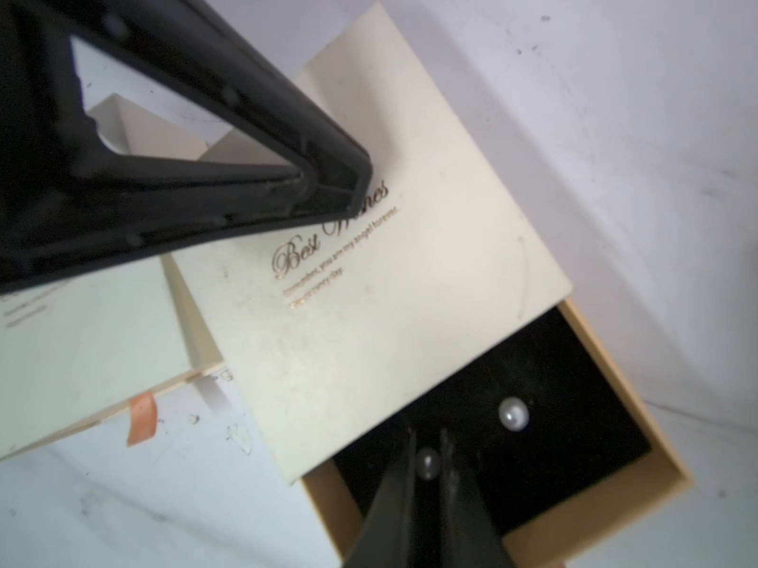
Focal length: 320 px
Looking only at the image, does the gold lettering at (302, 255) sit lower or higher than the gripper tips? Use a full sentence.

In the image, the gold lettering at (302, 255) appears higher than the gripper tips.

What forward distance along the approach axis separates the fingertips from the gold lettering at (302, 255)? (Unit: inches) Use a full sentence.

Counting only the direction the gripper points, the gold lettering at (302, 255) is ahead of the jaw tips by 0.8 in.

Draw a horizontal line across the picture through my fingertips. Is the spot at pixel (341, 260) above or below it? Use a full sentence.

In the picture, the spot at pixel (341, 260) is above the fingertips.

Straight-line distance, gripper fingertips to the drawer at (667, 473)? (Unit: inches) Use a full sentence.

From the end effector fingertips to the drawer at (667, 473) it is 2.4 in.

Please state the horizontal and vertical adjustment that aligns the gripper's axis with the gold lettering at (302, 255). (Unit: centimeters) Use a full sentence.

The alignment correction needed for the gold lettering at (302, 255) in the gripper's frame is 3.6 cm left and 5.2 cm up.

